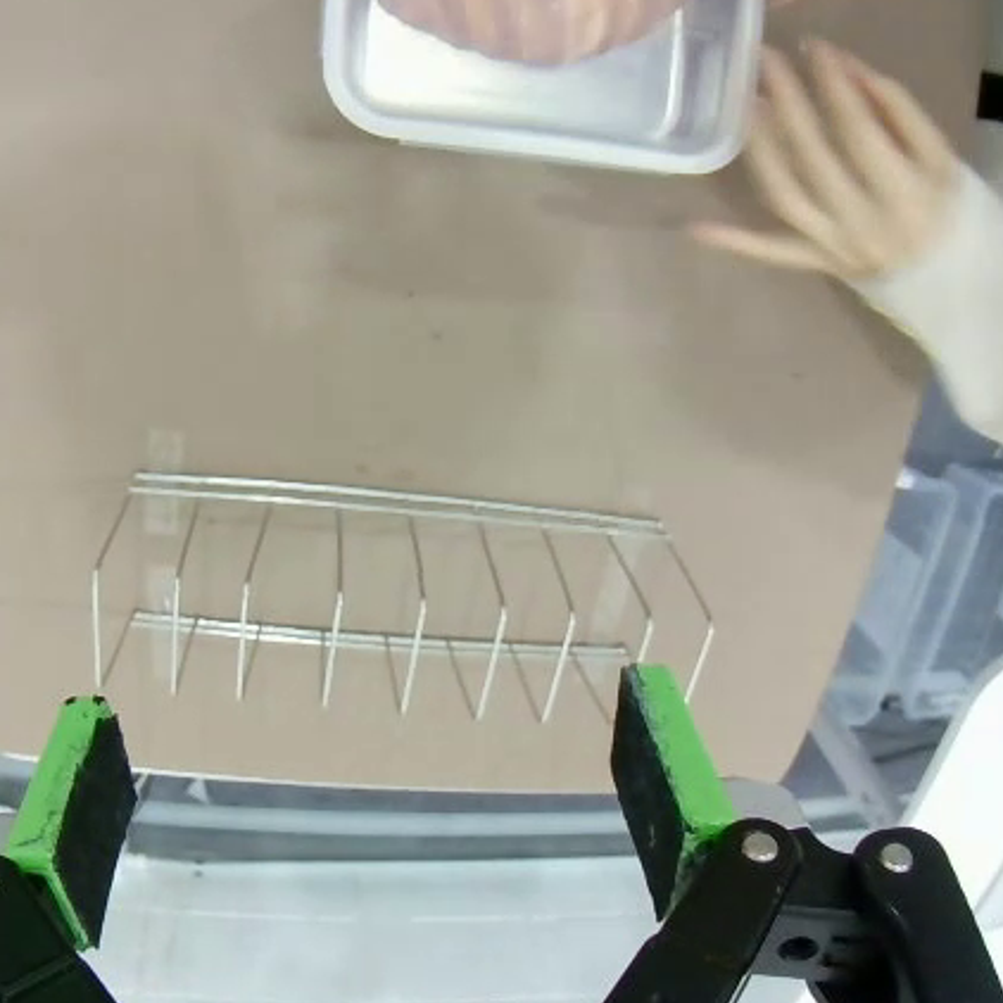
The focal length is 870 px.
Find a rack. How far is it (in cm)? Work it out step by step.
Location: (414, 593)
Endpoints: (93, 578), (713, 627)
Apparent span = √((713 - 93)² + (627 - 578)²) = 622 px
Real span ≈ 38.2 cm
Depth = focal length · real span / apparent span = 870 · 38.2 / 622 = 53.4 cm
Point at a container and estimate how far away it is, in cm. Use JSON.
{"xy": [661, 103], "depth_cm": 39.1}
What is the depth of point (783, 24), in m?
0.373
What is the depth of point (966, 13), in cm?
36.4
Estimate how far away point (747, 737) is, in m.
0.561
